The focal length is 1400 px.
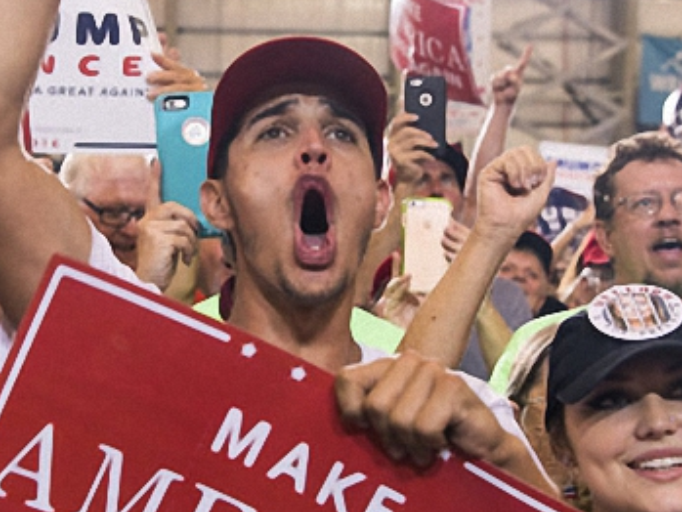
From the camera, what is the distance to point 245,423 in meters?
1.65

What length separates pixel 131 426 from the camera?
1.64 meters

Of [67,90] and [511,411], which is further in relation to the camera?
[67,90]

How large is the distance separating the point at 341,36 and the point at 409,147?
1543 cm

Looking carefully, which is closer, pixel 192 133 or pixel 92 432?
pixel 92 432

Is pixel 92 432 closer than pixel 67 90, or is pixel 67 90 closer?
pixel 92 432

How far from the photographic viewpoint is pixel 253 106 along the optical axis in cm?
208

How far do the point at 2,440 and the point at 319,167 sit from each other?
631 millimetres

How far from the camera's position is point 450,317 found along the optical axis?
222cm

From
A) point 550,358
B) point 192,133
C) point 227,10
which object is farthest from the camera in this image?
point 227,10

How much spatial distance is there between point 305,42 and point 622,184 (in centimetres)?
186

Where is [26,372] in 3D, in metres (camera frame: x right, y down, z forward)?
(-0.37, 0.14, 1.62)

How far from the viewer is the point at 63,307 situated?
161 cm

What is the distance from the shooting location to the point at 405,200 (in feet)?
14.0

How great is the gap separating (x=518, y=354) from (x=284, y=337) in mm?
1000

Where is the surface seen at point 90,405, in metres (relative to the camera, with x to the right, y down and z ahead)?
(-0.30, 0.18, 1.64)

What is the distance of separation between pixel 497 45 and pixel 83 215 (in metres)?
17.5

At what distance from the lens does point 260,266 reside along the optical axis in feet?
6.53

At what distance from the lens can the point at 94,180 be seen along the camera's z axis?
4.24 m

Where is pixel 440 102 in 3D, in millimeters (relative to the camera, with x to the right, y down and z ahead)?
(319, -497, 4557)

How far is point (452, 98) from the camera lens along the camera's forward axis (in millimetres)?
7114

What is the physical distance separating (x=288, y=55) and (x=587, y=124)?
685 inches

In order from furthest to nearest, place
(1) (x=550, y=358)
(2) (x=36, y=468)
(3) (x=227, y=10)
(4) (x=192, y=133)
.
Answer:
(3) (x=227, y=10), (4) (x=192, y=133), (1) (x=550, y=358), (2) (x=36, y=468)
